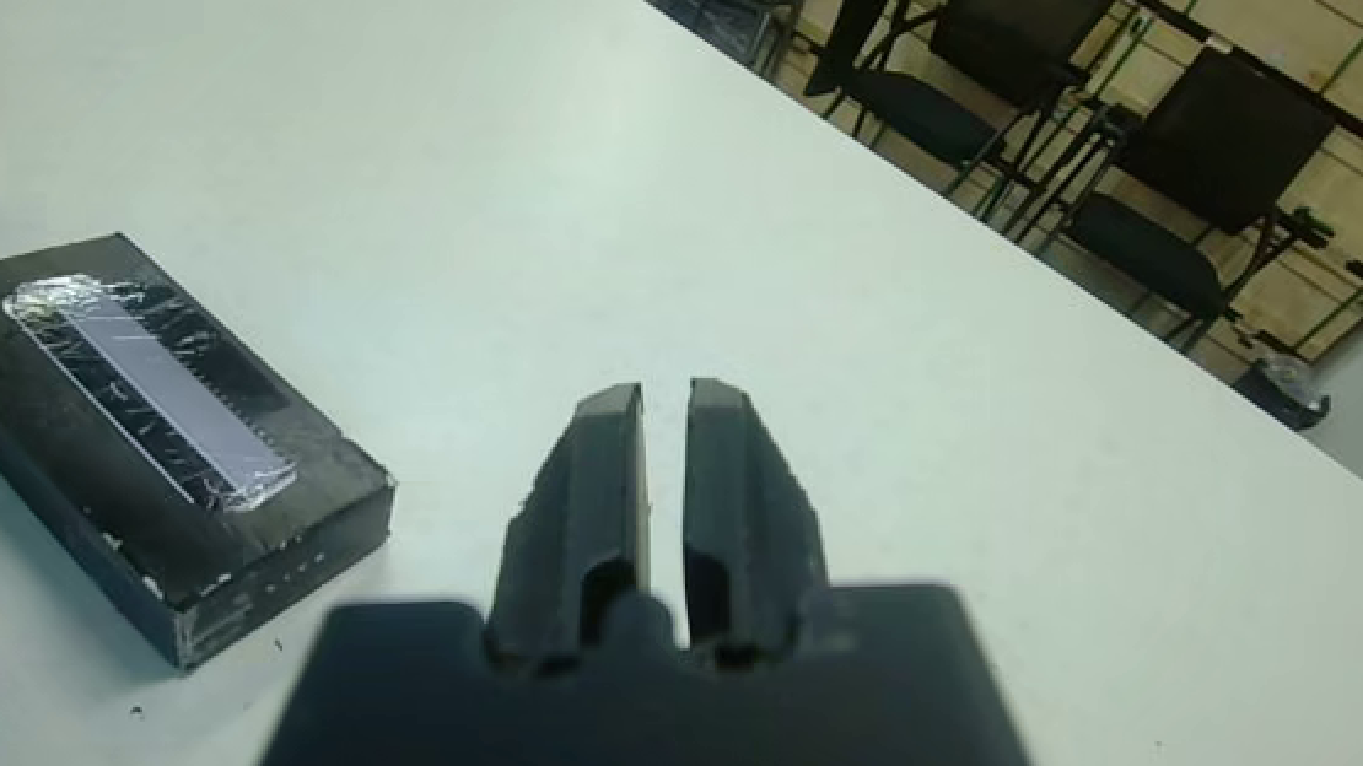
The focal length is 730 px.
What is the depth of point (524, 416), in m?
0.248
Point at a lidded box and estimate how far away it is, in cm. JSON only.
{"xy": [148, 443], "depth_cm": 16.7}
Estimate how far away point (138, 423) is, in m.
0.169
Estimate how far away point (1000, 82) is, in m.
2.352
